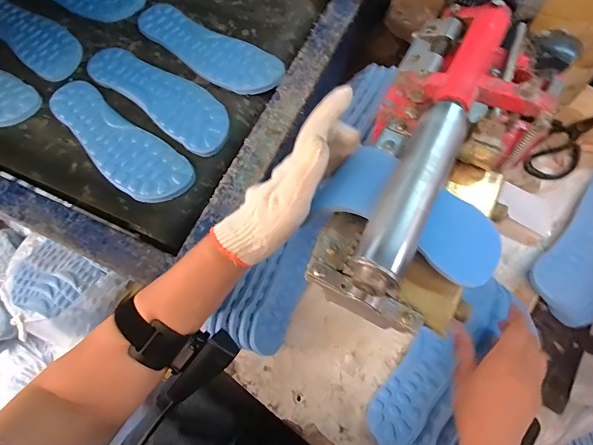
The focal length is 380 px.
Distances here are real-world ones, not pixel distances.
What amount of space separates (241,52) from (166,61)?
0.11 meters

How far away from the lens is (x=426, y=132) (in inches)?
12.01

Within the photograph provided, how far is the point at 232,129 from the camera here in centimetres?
50.1

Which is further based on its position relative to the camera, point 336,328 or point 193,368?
point 336,328

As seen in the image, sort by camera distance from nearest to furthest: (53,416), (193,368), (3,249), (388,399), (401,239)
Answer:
(401,239) < (53,416) < (193,368) < (388,399) < (3,249)

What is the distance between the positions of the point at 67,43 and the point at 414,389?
2.217ft

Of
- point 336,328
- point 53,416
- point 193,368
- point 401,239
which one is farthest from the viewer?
point 336,328

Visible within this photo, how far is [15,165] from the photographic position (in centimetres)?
49.5

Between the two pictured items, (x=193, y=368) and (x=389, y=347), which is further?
(x=389, y=347)

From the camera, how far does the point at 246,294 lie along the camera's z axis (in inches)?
18.41

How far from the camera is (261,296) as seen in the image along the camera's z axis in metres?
0.47

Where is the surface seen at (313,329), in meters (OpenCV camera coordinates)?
(0.023, 0.139, 0.500)

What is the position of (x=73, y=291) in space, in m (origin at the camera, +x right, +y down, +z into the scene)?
(-0.437, 0.136, 0.768)

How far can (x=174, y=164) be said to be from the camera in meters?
0.47

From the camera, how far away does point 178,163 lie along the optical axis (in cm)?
47.4

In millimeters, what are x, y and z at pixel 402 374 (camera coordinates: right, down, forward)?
(129, 183, 464)

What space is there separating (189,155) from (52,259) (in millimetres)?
513

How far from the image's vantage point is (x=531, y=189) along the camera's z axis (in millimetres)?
543

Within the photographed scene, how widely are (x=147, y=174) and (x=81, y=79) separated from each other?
19.7 centimetres

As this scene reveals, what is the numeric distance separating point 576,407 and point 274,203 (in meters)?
0.82

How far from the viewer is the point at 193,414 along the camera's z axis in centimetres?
49.8

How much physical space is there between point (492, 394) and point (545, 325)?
21.3cm
